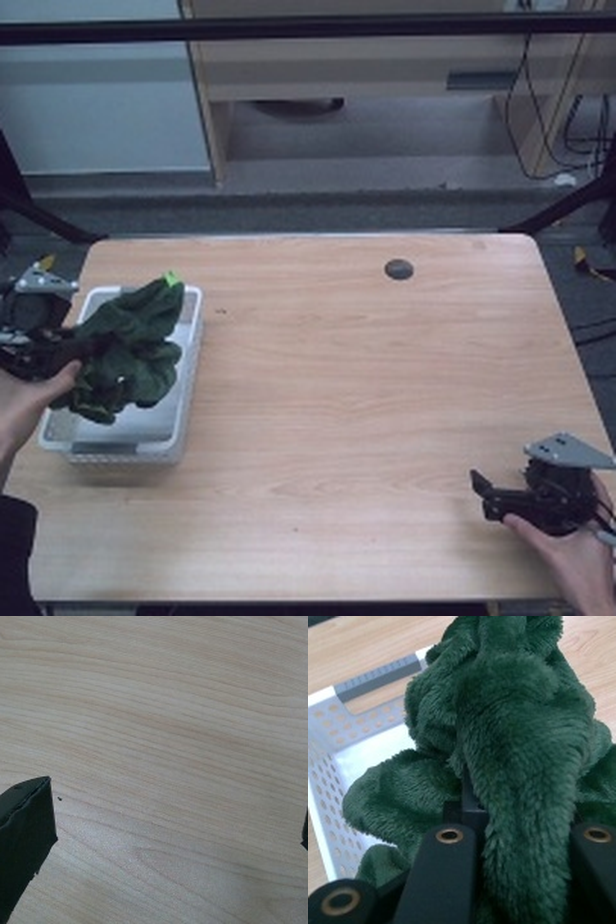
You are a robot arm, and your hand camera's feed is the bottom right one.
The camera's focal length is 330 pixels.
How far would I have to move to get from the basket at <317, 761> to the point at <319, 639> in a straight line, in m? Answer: Just about 0.211 meters.
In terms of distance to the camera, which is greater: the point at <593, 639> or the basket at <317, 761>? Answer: That would be the point at <593, 639>.
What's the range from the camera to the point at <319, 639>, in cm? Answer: Around 42.3 centimeters.
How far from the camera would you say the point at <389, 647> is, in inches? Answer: Close to 16.1 inches.
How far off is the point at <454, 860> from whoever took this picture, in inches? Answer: I'd say 2.6 inches.
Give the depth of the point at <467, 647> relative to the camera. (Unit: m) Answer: Its depth is about 0.120 meters.
